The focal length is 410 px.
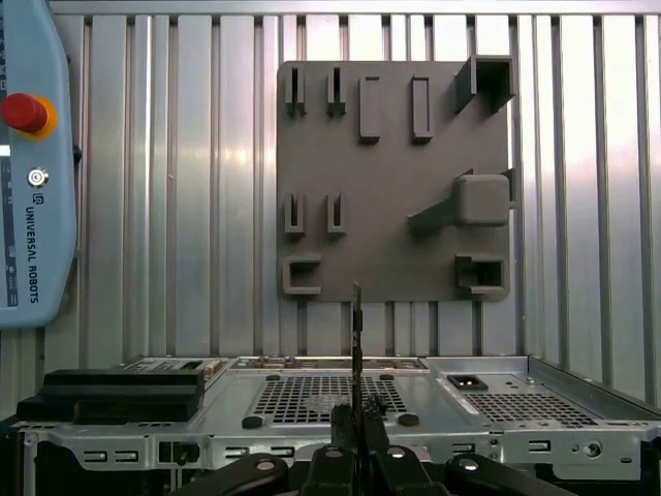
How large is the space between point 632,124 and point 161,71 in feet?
1.43

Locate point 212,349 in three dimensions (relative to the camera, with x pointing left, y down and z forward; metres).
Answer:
(0.105, 0.086, 0.366)

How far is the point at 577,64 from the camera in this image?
1.236ft

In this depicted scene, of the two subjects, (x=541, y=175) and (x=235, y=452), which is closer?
(x=235, y=452)

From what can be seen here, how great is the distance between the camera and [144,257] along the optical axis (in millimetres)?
367

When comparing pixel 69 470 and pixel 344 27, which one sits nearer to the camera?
pixel 69 470

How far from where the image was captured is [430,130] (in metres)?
0.35

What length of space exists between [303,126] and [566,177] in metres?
0.24

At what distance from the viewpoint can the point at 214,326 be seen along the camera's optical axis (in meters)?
0.37

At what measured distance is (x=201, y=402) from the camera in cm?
23.8

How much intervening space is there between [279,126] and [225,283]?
5.86 inches

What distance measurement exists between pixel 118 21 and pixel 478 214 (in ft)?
1.21

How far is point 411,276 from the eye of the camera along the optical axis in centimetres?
36.5

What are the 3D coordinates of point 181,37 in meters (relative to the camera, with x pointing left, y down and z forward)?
(0.136, -0.199, 0.373)

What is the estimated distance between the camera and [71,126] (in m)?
0.37

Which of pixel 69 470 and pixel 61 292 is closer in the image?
pixel 69 470

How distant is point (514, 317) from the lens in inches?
14.50
